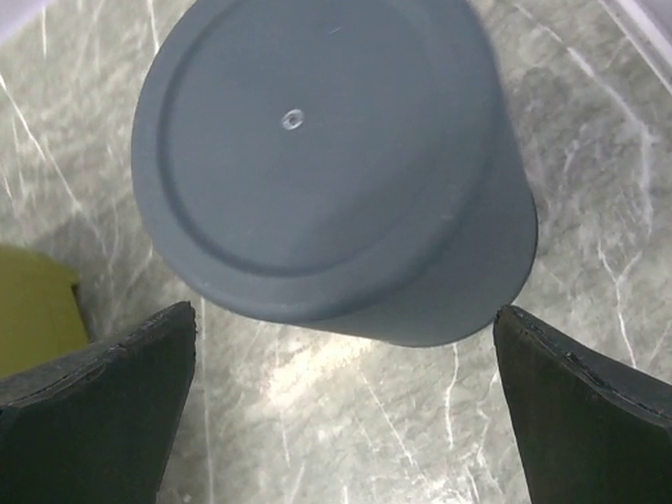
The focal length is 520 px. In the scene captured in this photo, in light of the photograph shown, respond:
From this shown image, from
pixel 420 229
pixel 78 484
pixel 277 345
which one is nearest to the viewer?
pixel 78 484

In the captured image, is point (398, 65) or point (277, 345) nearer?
point (398, 65)

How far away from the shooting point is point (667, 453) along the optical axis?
6.2 cm

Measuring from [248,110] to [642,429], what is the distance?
7.11 inches

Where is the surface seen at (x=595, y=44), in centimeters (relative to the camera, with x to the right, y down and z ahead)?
(20.6, -16.5, 39.8)

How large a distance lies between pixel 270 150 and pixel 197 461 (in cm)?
36.3

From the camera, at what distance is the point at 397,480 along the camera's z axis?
407 millimetres

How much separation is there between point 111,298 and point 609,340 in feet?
1.483

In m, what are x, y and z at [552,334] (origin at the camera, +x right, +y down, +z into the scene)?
(0.048, 0.018, 0.114)

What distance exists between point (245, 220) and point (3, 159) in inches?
21.27

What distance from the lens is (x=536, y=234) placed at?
38.9cm

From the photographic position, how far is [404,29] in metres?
0.191

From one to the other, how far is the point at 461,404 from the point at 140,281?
1.064 ft

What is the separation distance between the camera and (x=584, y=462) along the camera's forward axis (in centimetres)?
8.7

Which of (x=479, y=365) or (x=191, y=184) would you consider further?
(x=479, y=365)

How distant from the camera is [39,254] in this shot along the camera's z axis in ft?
1.693

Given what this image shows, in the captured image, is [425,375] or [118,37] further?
[118,37]

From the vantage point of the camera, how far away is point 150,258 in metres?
0.518

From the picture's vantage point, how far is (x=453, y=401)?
0.400 metres

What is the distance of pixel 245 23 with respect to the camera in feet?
0.709

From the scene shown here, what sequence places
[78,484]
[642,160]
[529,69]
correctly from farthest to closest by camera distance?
[529,69] → [642,160] → [78,484]

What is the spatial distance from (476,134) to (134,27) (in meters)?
0.515

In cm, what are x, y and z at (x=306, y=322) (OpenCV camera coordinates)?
(-1.1, 2.6, 19.2)
